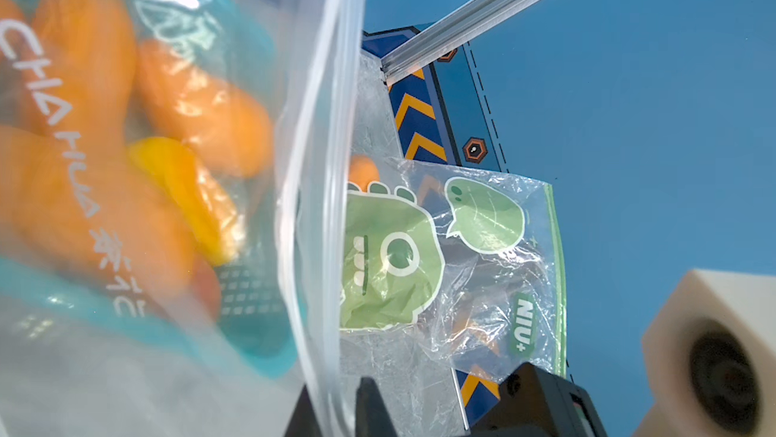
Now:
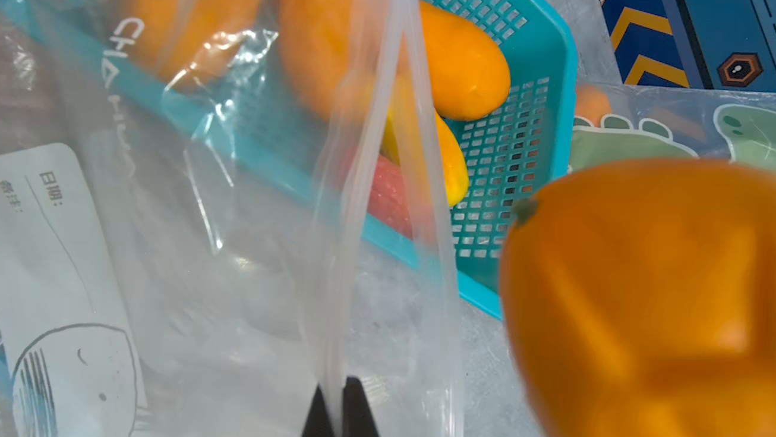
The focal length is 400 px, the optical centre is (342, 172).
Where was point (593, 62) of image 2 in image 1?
[377, 135]
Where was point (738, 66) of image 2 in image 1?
[474, 147]
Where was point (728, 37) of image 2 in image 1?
[467, 125]
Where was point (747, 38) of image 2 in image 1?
[478, 127]
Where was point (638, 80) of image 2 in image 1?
[413, 153]
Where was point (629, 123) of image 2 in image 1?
[387, 189]
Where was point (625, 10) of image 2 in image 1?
[406, 96]
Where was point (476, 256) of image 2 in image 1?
[246, 313]
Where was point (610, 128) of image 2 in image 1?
[373, 193]
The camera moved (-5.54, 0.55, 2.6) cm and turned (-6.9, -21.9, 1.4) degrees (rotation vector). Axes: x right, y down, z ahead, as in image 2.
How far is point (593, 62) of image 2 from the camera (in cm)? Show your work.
Match in image 1: (377, 135)
Lens distortion: small
With the camera's turn undone = (377, 135) rotated by (6.9, 21.9, -1.4) degrees = (546, 75)
Parallax in x = 546 - 593 = -47 px
Pixels from centre = 546 - 342 = 204 px
Depth = (focal length * move right - pixels from centre * move ahead) / parallax = (400 * (-5.54) - 204 * 2.6) / (-47) = (-2216 - 530.4) / (-47) = -2746.4 / (-47) = 58.4 cm
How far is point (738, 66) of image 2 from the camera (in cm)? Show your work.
Match in image 1: (474, 147)
Lens distortion: small
With the camera's turn undone = (474, 147) rotated by (6.9, 21.9, -1.4) degrees = (683, 79)
Parallax in x = 683 - 738 = -55 px
Pixels from centre = 683 - 342 = 341 px
Depth = (focal length * move right - pixels from centre * move ahead) / parallax = (400 * (-5.54) - 341 * 2.6) / (-55) = (-2216 - 886.6) / (-55) = -3102.6 / (-55) = 56.4 cm
